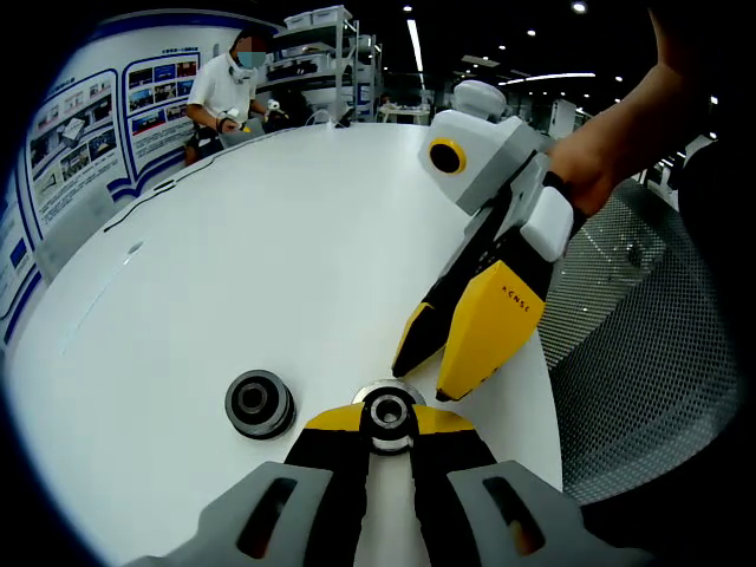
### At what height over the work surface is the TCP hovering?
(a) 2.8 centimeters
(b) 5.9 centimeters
(a)

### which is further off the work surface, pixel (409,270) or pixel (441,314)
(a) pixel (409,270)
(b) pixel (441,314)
(b)

